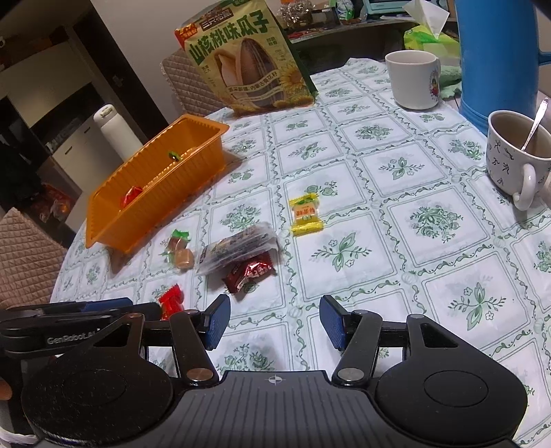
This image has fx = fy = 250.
**Question:** Taking depth into account, what's the distance between the dark red candy near (249, 272) and the sunflower-seed bag near (246, 65)? Measure in cm. Roughly is fine.
**Answer:** 37 cm

**Question:** How far does the orange tray near (206, 151) lie from the point of view of this shot? Measure in cm. Roughly is fine.
**Answer:** 35 cm

**Question:** Tell me the distance from the camera to the yellow candy near (306, 215). Measure in cm. Roughly is fine.
**Answer:** 26 cm

**Question:** Checking: how far is the sunflower-seed bag near (246, 65) from my camera right now? Measure in cm. Roughly is fine.
**Answer:** 39 cm

**Question:** Looking at this photo, what's the depth of the dark red candy near (249, 272)? Measure in cm. Roughly is fine.
**Answer:** 24 cm

**Question:** Is the white mug near (413, 79) less than 50 cm out from the lens? (yes/no)
**Answer:** yes

